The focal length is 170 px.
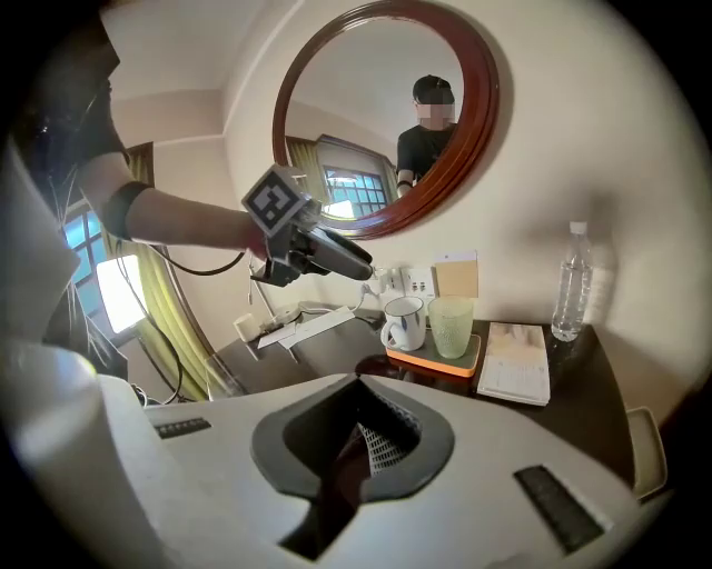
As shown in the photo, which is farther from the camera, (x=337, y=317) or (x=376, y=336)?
(x=337, y=317)

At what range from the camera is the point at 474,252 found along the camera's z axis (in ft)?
1.079

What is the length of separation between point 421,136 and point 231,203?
4.670 ft

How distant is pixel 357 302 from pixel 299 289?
16.98 inches

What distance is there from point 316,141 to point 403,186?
1.238 ft

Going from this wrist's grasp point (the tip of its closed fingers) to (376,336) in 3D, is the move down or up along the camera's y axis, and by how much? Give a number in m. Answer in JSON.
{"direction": "down", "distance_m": 0.078}

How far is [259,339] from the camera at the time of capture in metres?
0.585

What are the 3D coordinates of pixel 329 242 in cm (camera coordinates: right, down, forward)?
(-3.5, -5.4, 19.4)

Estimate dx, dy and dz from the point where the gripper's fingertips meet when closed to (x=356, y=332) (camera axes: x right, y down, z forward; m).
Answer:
(-0.001, 0.079, 0.376)

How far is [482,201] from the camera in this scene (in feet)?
0.909

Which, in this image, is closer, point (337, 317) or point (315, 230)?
point (315, 230)

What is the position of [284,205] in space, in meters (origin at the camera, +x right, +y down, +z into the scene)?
(-0.085, -0.094, 0.169)

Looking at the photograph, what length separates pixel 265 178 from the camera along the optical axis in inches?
6.16

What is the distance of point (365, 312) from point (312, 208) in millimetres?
433

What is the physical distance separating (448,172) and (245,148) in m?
1.225

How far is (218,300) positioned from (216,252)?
0.354 metres

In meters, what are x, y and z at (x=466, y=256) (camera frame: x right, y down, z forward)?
(0.246, -0.073, 0.343)

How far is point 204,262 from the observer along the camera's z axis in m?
0.940

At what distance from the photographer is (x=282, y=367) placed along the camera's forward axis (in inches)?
15.97

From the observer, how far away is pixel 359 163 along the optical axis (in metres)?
0.406

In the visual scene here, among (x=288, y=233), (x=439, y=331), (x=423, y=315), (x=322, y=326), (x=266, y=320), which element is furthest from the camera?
(x=266, y=320)

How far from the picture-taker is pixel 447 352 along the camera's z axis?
0.891ft

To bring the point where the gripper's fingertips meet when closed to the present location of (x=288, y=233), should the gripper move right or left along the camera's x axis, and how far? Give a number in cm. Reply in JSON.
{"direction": "left", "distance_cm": 7.7}

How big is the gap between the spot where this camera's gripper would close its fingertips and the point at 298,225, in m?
0.165

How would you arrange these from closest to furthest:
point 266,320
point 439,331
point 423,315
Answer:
1. point 439,331
2. point 423,315
3. point 266,320

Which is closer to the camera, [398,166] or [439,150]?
[439,150]

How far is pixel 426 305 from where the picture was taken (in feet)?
1.495
